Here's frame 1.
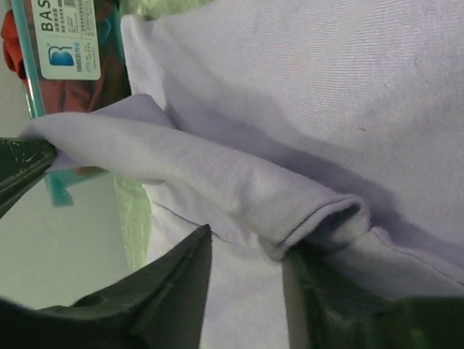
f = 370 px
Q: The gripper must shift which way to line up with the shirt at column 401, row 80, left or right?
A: Right.
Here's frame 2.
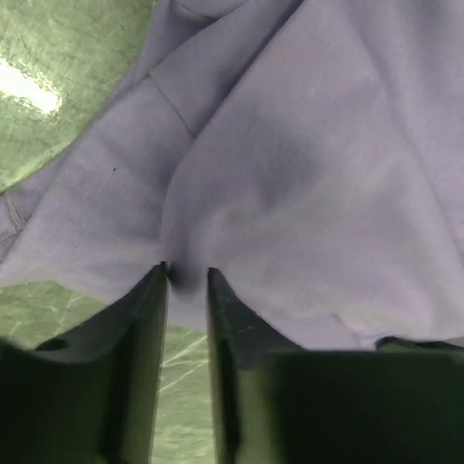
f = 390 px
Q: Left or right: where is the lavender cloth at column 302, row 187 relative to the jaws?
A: Right.
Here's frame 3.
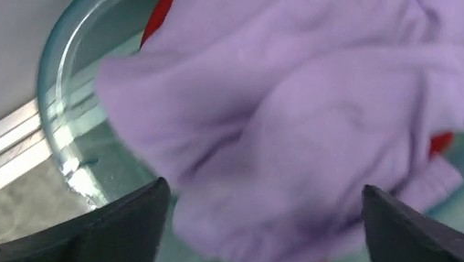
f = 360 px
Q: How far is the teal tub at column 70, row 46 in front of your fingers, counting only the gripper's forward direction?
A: ~84 millimetres.
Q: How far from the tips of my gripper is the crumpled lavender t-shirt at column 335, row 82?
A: ~93 millimetres.
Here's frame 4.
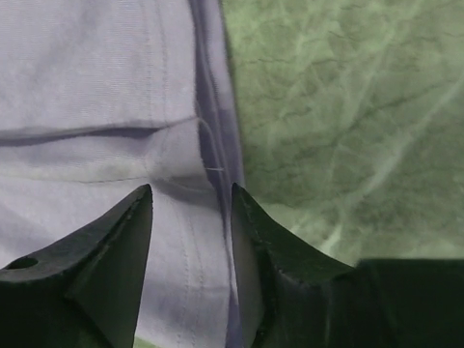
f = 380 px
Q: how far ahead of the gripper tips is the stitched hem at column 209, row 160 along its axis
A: ~10 millimetres.
